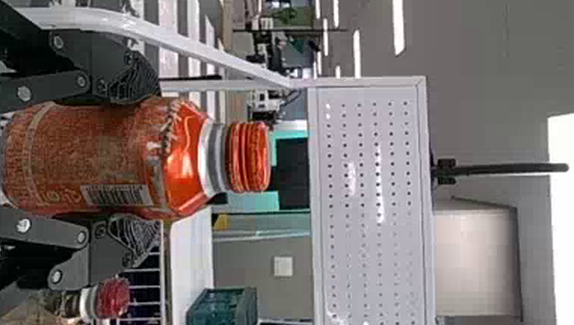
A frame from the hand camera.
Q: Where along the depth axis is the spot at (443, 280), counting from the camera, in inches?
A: 84.1 inches
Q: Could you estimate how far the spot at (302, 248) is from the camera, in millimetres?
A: 2144 millimetres
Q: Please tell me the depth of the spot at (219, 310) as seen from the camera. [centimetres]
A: 132.5 centimetres
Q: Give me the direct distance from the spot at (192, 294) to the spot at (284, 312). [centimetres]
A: 95.6 centimetres
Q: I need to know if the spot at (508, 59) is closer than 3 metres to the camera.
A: Yes
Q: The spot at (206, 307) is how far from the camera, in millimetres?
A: 1347 millimetres
